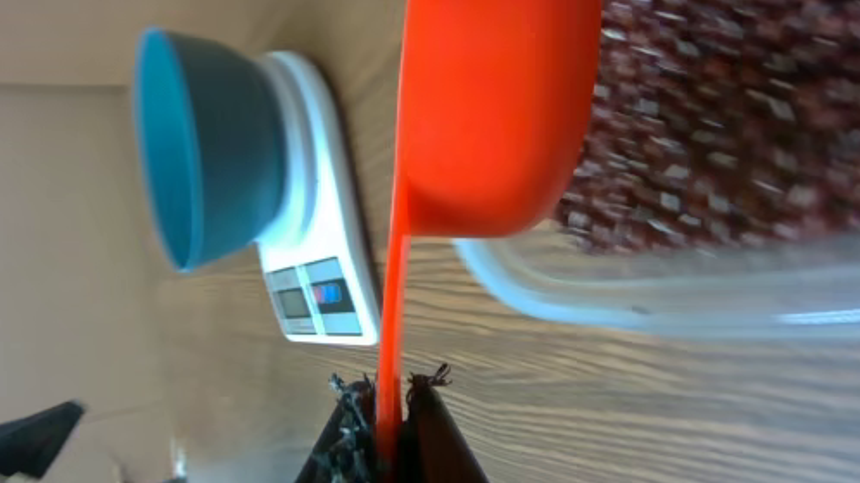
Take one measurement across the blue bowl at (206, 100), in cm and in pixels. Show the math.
Physical size ≈ 13.5 cm
Edges: (194, 39), (229, 252)
Size in pixels = √((229 − 194)² + (252 − 39)²) = 216 px
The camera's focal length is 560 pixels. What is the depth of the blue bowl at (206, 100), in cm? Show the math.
Depth = focal length × physical size ÷ size in pixels = 560 × 13.5 ÷ 216 = 35.0 cm
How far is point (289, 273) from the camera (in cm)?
44.1
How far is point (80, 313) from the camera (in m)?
1.032
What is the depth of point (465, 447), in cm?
7.0
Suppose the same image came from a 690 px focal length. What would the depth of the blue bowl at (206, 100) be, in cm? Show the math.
Depth = focal length × physical size ÷ size in pixels = 690 × 13.5 ÷ 216 = 43.1 cm
